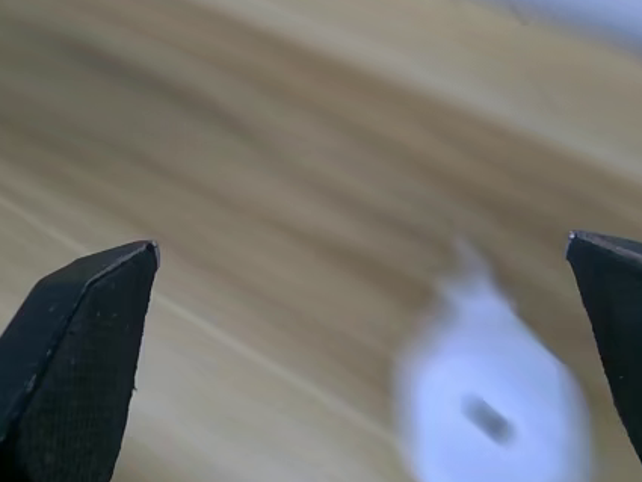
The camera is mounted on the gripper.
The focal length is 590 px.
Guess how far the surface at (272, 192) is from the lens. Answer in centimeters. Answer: From the lens, the surface at (272, 192) is about 26.4 cm away.
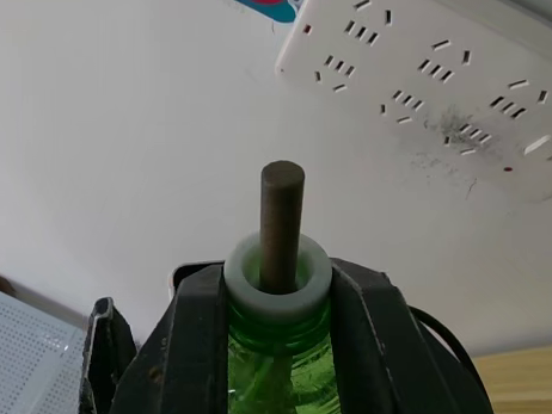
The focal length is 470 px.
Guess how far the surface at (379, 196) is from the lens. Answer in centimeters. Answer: From the lens, the surface at (379, 196) is about 36.3 cm away.
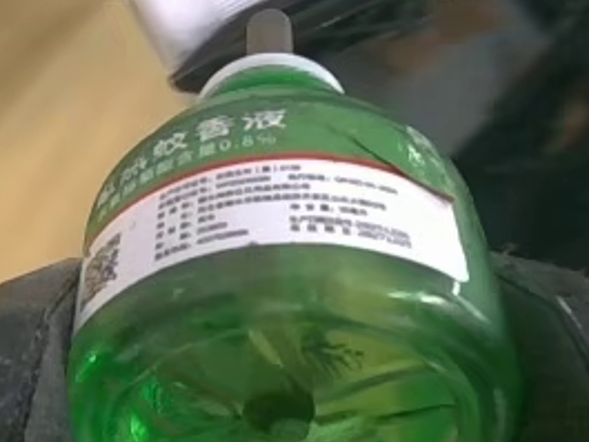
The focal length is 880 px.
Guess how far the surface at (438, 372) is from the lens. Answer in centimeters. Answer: From the lens, the surface at (438, 372) is about 7.7 cm away.
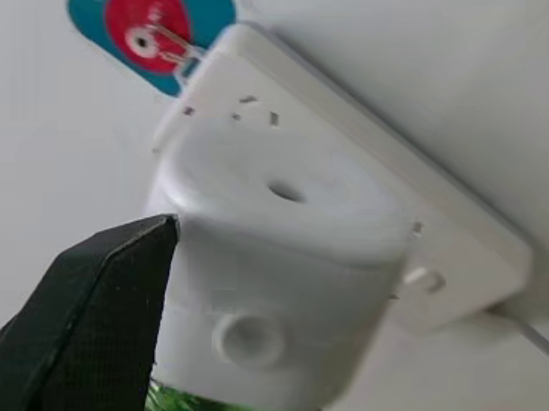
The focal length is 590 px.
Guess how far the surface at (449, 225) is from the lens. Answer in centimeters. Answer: From the lens, the surface at (449, 225) is about 27.3 cm away.
